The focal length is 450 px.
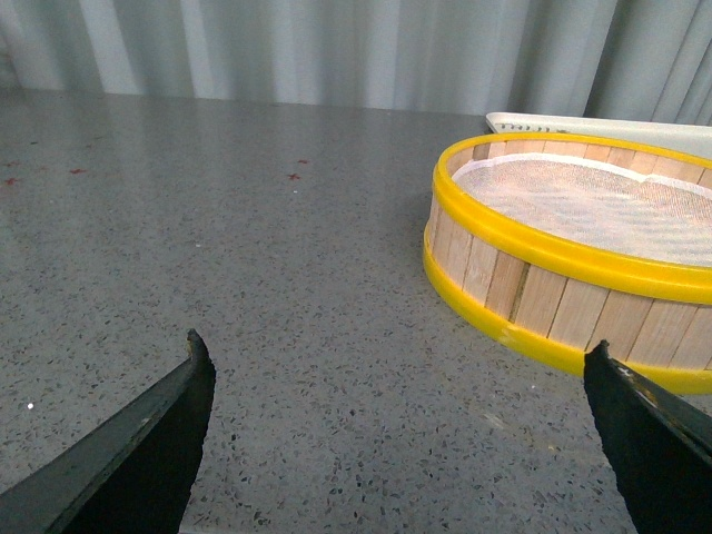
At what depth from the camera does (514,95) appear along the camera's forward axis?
0.719 m

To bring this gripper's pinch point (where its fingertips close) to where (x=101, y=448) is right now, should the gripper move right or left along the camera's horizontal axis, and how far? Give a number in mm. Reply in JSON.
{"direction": "left", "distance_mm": 48}

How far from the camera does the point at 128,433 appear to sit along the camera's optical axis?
7.1 centimetres

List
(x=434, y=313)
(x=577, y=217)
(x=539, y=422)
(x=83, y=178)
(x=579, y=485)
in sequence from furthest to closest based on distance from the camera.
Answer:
(x=83, y=178), (x=577, y=217), (x=434, y=313), (x=539, y=422), (x=579, y=485)

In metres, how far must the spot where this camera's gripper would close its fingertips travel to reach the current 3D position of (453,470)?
0.095

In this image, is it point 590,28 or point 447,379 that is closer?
point 447,379

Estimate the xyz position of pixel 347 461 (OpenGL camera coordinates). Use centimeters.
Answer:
(-0.3, -7.4, -17.4)

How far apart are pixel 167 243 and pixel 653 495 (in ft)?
1.011

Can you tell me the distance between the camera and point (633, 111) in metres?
0.697

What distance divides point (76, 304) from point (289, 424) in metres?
0.153

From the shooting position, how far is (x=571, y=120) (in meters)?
0.672

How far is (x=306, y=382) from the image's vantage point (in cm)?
20.8

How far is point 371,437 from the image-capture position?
7.24 inches

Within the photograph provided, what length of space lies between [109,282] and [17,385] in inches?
3.33

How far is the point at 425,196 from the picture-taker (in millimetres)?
410

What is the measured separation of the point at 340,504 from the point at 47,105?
2.461ft

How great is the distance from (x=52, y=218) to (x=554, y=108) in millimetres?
693

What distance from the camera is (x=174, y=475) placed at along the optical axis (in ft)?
0.268

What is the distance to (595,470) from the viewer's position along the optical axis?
6.91 inches

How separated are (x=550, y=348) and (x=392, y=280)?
0.341 ft

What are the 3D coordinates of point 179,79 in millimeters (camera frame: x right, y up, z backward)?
(-289, 320, -725)

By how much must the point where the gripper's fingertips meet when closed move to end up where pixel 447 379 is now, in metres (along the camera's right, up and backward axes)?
(0.036, -0.030, -0.112)

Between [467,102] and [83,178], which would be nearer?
[83,178]

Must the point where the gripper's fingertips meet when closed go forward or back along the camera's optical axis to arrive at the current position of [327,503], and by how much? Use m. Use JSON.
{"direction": "forward", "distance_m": 0.058}

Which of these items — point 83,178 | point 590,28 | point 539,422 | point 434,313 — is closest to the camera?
point 539,422

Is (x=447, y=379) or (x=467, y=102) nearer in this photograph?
(x=447, y=379)

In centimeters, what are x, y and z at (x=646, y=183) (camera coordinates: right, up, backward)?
(23.2, 7.2, -35.0)
